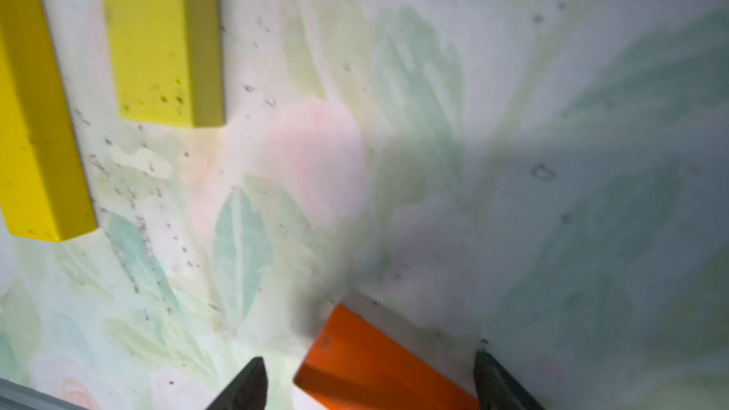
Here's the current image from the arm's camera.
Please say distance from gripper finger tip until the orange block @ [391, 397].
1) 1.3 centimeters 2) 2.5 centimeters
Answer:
1)
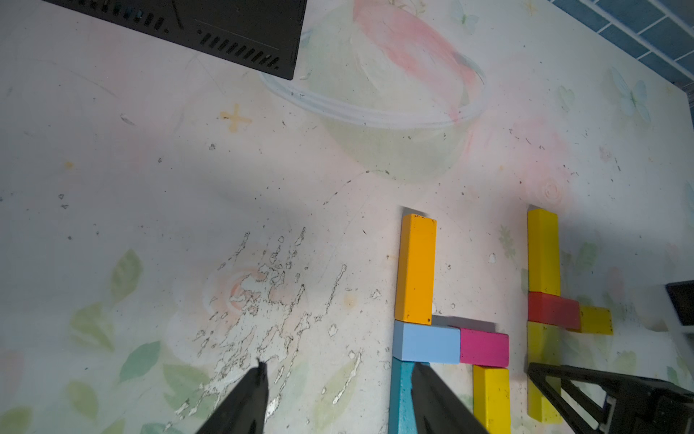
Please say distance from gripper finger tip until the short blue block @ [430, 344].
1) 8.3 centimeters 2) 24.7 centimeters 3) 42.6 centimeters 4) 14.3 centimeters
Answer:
4)
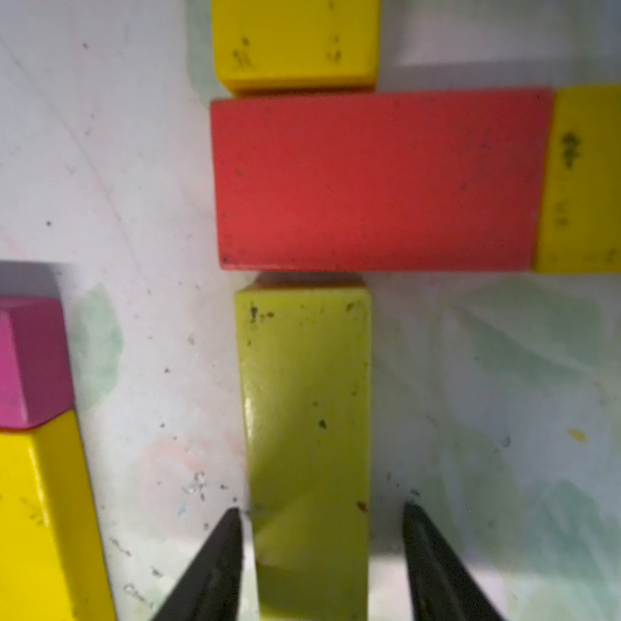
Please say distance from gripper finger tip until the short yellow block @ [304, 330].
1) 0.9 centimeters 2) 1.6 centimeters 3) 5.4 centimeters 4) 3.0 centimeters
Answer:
3)
